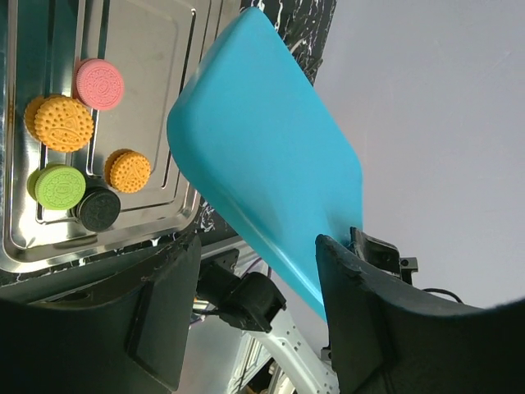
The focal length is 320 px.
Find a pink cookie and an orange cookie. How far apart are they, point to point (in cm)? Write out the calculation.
Pink cookie: pixel (99, 80), depth ≈ 29.1 cm
Orange cookie: pixel (62, 121), depth ≈ 27.1 cm
Difference in the image plane ≈ 4.8 cm
Depth difference = 29.1 - 27.1 = 2.0 cm
Total distance = sqrt(difference in the image plane^2 + depth difference^2) = sqrt(4.8^2 + 2.0^2) = 5.2 cm
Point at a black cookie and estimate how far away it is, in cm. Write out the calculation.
Pixel: (97, 213)
Opposite edges: (86, 227), (111, 191)
Apparent size = sqrt((111 - 86)^2 + (227 - 191)^2) = 44 px
True size ≈ 4.4 cm
Depth = focal length * true size / apparent size = 320 * 4.4 / 44 = 32.0 cm
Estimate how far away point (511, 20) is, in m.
0.561
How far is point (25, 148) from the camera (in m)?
0.266
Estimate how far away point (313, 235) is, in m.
0.174
